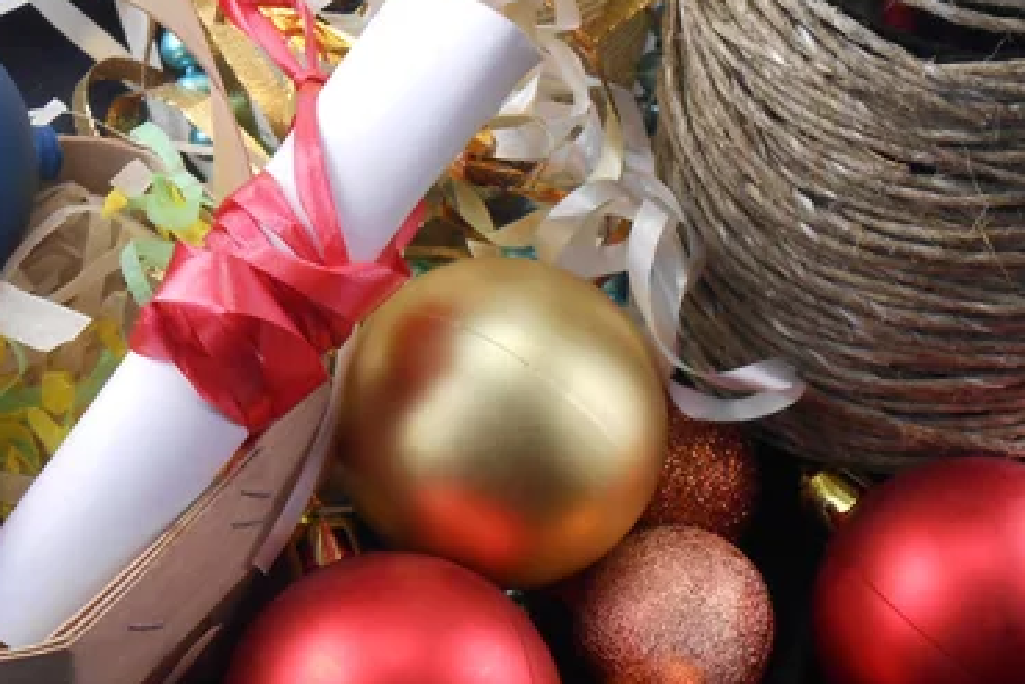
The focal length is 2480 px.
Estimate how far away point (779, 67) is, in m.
0.443
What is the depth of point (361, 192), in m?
0.433
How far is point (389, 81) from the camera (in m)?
0.429
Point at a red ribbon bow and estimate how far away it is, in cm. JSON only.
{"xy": [264, 250], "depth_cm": 42.4}
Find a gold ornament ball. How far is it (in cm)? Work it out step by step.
Pixel: (502, 422)
Edge pixels: (355, 344), (649, 497)
Size in the image = sqrt((649 - 355)^2 + (497 - 344)^2) = 331 px
True size: about 6.0 cm
Distance = focal length * true size / size in the image = 2480 * 6.0 / 331 = 45.0 cm
